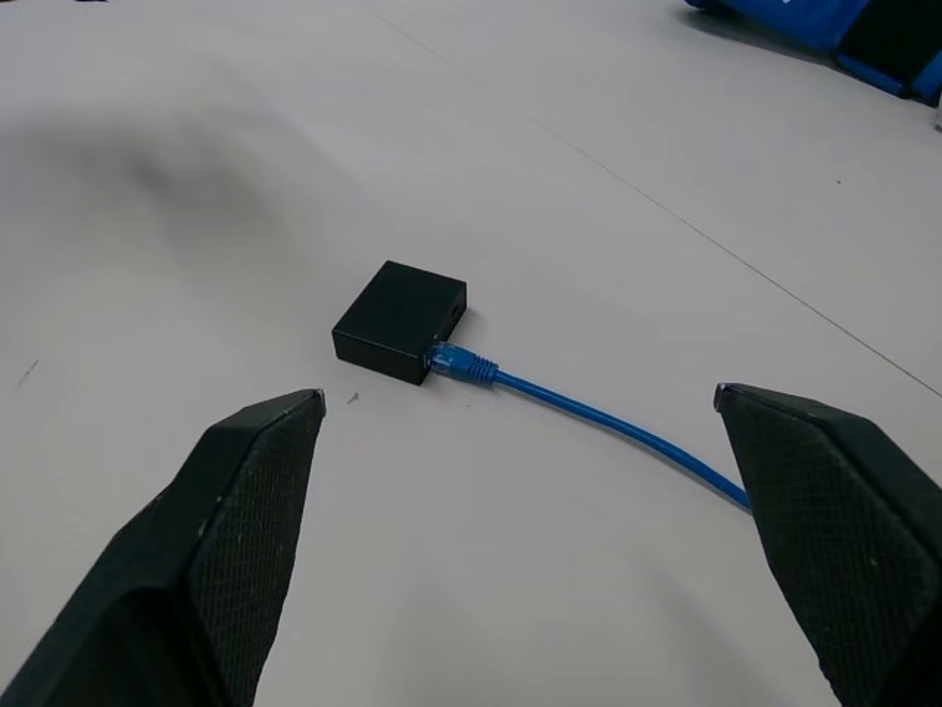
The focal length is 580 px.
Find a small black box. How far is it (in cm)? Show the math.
Location: (409, 308)
Opposite edges: (369, 369), (427, 273)
Span in pixels = √((427 − 369)² + (369 − 273)²) = 112 px
Actual span ≈ 5.2 cm
Distance = focal length × actual span / span in pixels = 580 × 5.2 / 112 = 26.9 cm
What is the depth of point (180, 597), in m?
0.057
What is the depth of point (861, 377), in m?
0.260
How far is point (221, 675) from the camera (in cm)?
6.3
